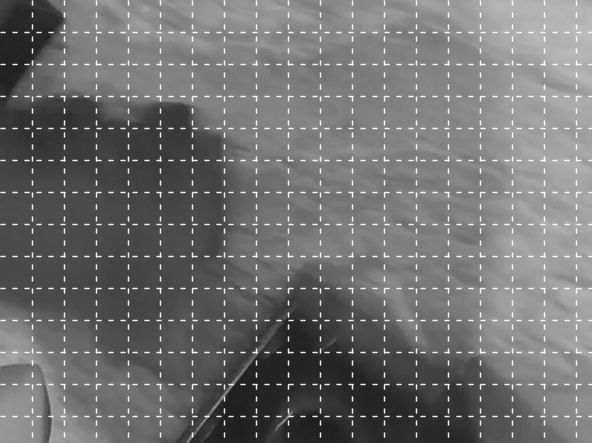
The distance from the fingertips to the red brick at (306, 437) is one centimetre.
